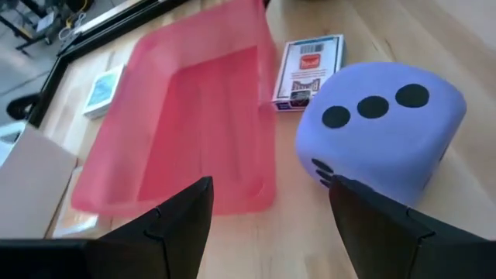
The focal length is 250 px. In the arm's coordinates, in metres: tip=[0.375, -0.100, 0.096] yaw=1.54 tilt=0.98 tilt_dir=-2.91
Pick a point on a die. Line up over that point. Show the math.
Die: at (380, 132)
Spot straight below the gripper: (314, 240)
Error right in the image: about 0.054 m
Error up in the image: about 0.036 m
Image right, in the arm's axes = (cos(yaw), sin(yaw)) = (cos(1.54), sin(1.54)) = (0.031, 1.000)
Image up, in the arm's axes = (-sin(yaw), cos(yaw)) = (-1.000, 0.031)
Move = error right * image right + error up * image up = 0.054 * (0.031, 1.000) + 0.036 * (-1.000, 0.031) = (-0.034, 0.055) m
Goal = tip + move = (0.375, -0.100) + (-0.034, 0.055) = (0.341, -0.045) m
Distance to move = sqrt((-0.034)^2 + 0.055^2) = 0.065 m
Lined up before moving (within 0.02 m)? 0.065 >= 0.02, so no
